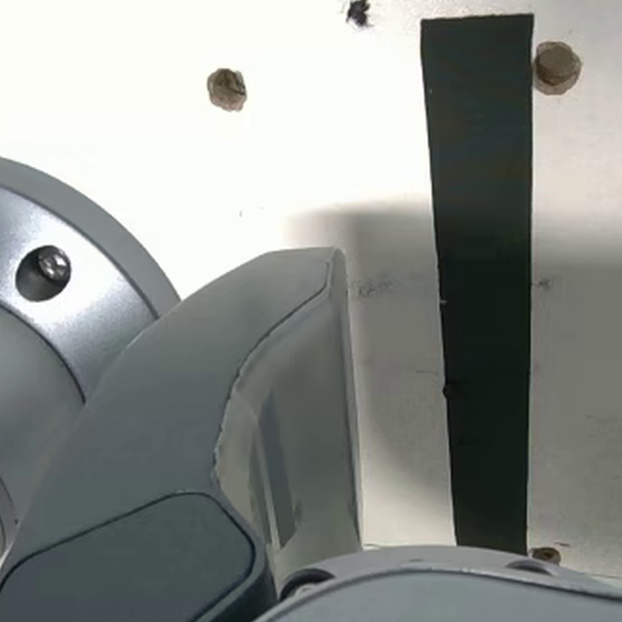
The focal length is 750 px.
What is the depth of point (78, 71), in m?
0.158
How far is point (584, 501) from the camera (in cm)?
19.2
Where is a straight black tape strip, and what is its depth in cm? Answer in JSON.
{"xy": [474, 58], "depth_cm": 13.6}
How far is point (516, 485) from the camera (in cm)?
19.5
